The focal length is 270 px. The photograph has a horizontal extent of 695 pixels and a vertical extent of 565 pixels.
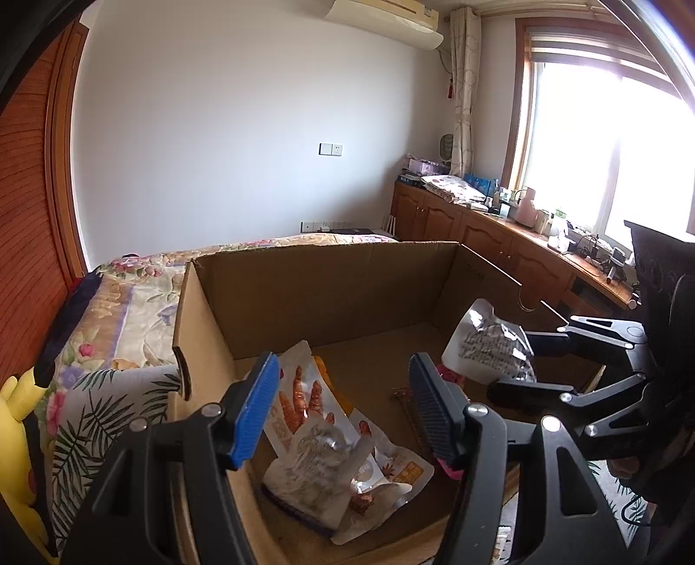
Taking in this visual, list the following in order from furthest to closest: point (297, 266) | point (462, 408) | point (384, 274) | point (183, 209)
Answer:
point (183, 209) → point (384, 274) → point (297, 266) → point (462, 408)

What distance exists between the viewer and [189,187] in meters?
1.469

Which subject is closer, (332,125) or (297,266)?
(297,266)

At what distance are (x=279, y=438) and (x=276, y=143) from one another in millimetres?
1809

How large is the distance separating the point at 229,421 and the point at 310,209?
77.83 inches

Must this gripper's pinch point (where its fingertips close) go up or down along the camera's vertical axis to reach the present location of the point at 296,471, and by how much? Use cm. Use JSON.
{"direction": "down", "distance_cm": 8.8}

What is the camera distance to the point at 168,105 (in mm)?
1098

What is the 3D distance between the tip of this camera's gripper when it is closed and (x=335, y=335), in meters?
0.178

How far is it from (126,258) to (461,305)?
4.052 feet

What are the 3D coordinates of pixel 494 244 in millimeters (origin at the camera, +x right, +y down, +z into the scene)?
(827, -243, 1303)

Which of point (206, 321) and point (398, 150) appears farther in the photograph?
point (398, 150)

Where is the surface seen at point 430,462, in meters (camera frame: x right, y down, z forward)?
(0.073, 0.150, 0.187)

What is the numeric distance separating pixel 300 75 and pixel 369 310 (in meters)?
1.810

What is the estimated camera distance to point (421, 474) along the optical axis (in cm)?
15.4

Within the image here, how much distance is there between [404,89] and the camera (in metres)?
1.628

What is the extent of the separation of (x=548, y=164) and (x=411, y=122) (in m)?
1.123

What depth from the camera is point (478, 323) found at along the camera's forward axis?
0.159m

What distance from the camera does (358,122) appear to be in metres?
1.684

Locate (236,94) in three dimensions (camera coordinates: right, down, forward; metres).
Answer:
(-0.695, -1.236, 1.262)

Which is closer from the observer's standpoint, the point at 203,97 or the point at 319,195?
the point at 203,97

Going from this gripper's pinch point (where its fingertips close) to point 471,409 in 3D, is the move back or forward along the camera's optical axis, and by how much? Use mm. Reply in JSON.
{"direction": "back", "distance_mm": 57}

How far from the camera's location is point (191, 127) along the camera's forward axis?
49.61 inches

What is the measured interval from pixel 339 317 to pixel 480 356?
0.177 meters

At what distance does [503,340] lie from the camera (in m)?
0.143

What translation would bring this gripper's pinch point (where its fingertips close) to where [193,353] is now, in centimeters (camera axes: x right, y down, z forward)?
(-9.3, 0.5, 1.0)

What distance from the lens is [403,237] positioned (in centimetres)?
208.6

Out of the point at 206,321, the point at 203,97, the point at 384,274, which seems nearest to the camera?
the point at 206,321
